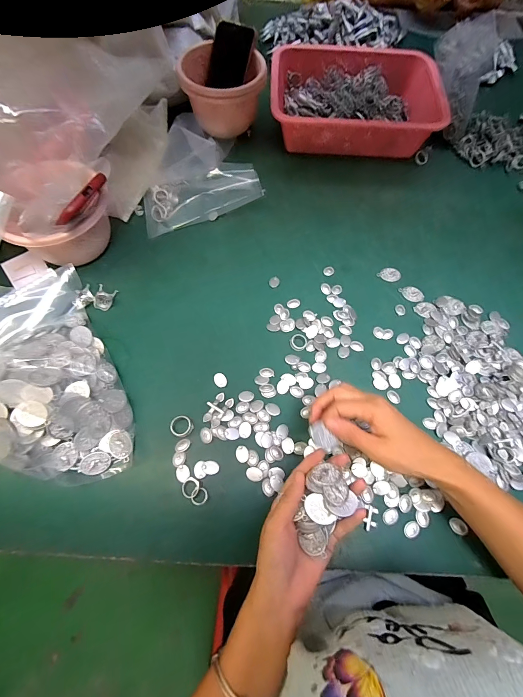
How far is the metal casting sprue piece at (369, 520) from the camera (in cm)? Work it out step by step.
Opposite edges: (370, 504), (367, 531)
Physical span parallel to the image plane ~ 3.0 cm
Span in pixels = sqrt((370 - 367)**2 + (531 - 504)**2) = 27 px
Focal length ~ 310 px
Distance = focal length * physical span / span in pixels = 310 * 3.0 / 27 = 34.4 cm
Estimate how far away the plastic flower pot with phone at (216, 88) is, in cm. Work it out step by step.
Opposite edges: (222, 21), (221, 139)
Physical span parallel to the image plane ~ 21.3 cm
Span in pixels = sqrt((222 - 221)**2 + (139 - 21)**2) = 118 px
Distance = focal length * physical span / span in pixels = 310 * 21.3 / 118 = 56.0 cm
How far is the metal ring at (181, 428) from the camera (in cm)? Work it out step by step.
Opposite edges: (169, 426), (194, 426)
Physical span parallel to the image plane ~ 3.0 cm
Span in pixels = 194 - 169 = 25 px
Distance = focal length * physical span / span in pixels = 310 * 3.0 / 25 = 37.2 cm
